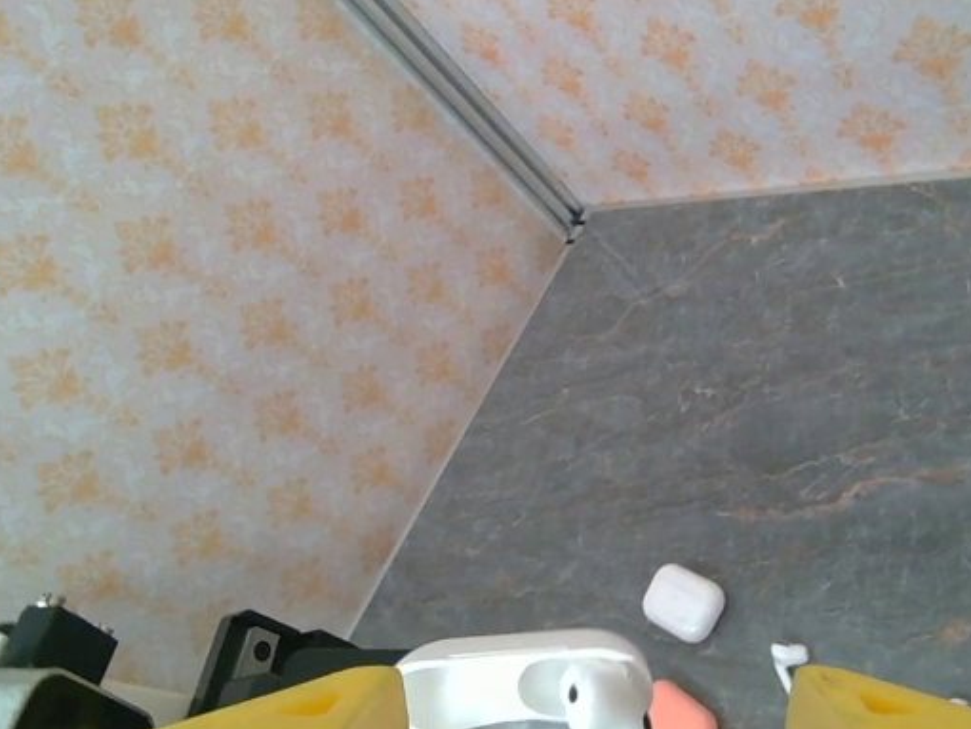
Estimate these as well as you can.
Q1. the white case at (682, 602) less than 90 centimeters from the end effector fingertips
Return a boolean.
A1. True

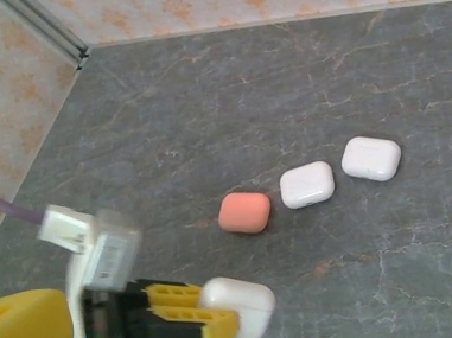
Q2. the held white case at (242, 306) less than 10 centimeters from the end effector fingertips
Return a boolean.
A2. False

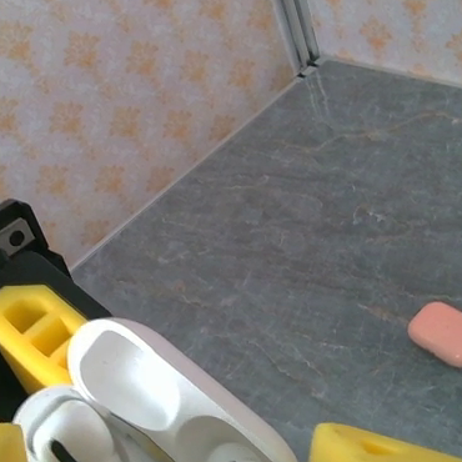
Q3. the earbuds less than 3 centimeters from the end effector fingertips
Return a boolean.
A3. True

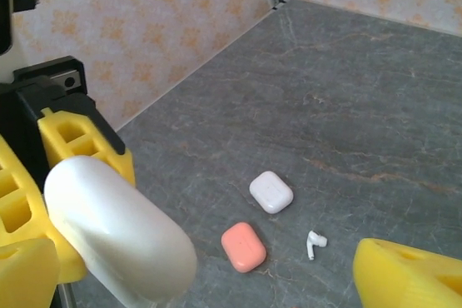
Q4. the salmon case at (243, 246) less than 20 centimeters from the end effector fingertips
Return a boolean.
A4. False

